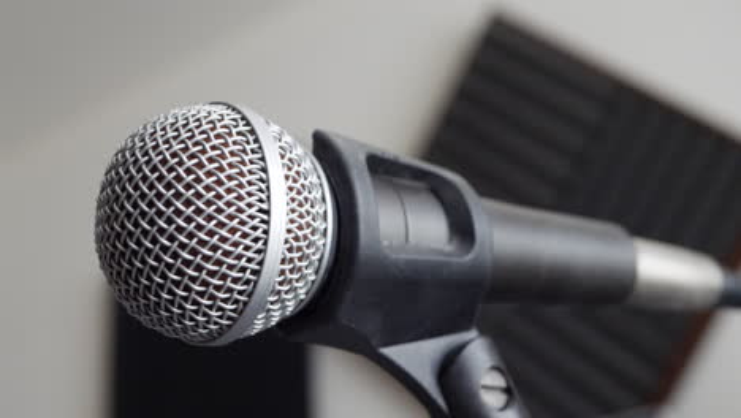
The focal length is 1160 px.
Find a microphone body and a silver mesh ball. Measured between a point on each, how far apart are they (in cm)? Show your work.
Microphone body: pixel (347, 241), depth ≈ 26.6 cm
Silver mesh ball: pixel (209, 222), depth ≈ 24.3 cm
Gap in the image plane ≈ 2.9 cm
Depth gap = 26.6 − 24.3 = 2.3 cm
Straight-line distance = √(gap in the image plane² + depth gap²) = √(2.9² + 2.3²) = 3.7 cm
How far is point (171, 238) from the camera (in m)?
0.242
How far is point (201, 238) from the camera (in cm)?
24.2
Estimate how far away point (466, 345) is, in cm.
30.8
